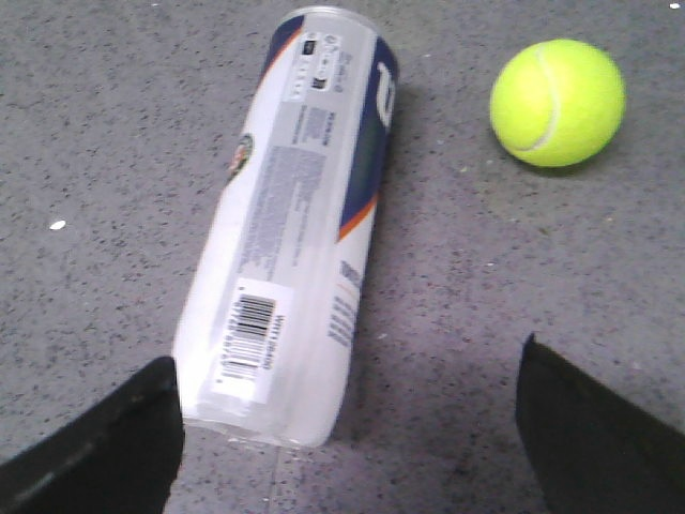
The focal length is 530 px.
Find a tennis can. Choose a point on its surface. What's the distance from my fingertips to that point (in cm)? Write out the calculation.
Where the fingertips would meet: at (352, 389), depth ≈ 11.7 cm
Tennis can: at (262, 343), depth ≈ 19.5 cm
Forward = object depth − fingertip depth = 19.5 − 11.7 = 7.8 cm
Right of the fingertips ≈ -3.1 cm
Down from the fingertips ≈ 0.5 cm
Distance = √(forward² + right² + down²) = √(7.8² + (-3.1)² + 0.5²) = 8.4 cm
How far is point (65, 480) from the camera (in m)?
0.07
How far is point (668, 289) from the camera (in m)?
0.27
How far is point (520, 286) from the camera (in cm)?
27.4
